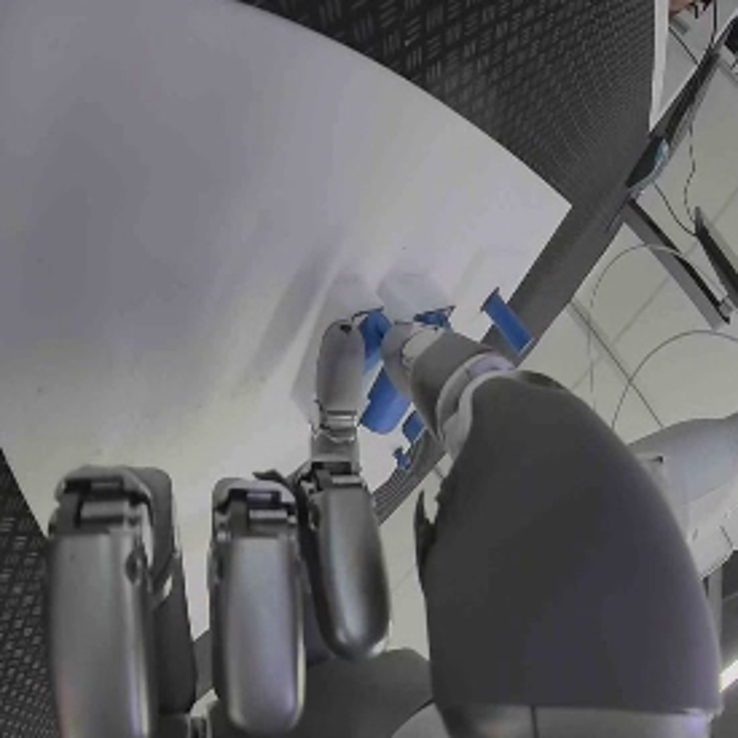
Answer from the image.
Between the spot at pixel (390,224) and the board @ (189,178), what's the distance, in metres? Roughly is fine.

about 0.08 m

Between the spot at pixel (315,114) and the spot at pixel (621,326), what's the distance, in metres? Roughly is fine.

about 1.90 m

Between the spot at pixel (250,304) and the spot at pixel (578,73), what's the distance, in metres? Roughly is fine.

about 0.19 m

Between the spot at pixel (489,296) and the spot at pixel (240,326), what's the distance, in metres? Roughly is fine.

about 0.21 m

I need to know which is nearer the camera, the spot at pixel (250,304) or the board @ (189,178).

the board @ (189,178)

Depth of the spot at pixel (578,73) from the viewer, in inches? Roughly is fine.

about 6 in

